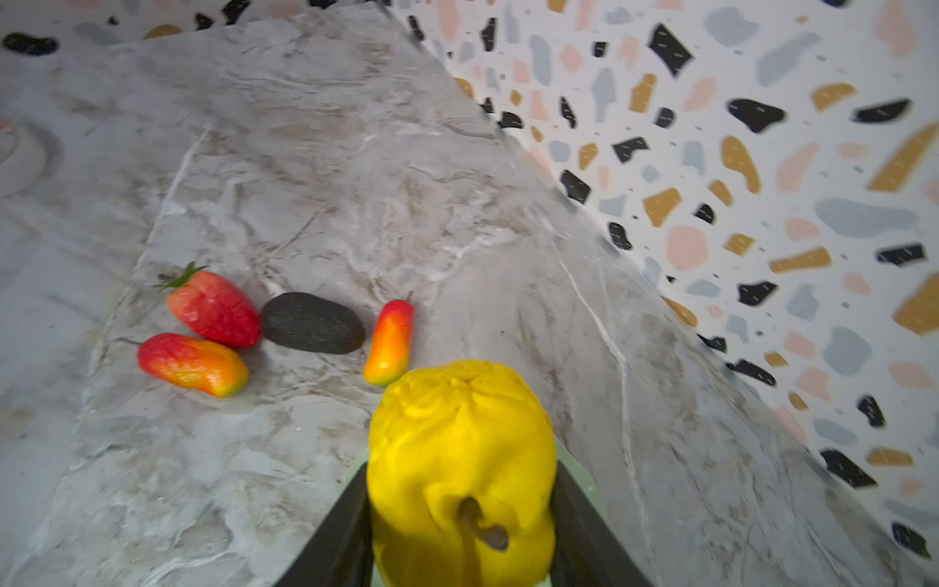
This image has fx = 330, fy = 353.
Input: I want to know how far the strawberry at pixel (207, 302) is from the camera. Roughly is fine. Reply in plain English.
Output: Roughly 28 centimeters from the viewpoint.
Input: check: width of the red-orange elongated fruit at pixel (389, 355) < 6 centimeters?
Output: Yes.
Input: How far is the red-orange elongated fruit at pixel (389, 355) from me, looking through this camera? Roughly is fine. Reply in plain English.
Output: It's about 31 centimeters away.
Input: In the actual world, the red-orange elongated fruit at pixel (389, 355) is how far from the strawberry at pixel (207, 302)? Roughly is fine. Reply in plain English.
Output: roughly 16 centimeters
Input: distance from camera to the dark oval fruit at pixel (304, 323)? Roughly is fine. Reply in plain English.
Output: Approximately 29 centimeters.
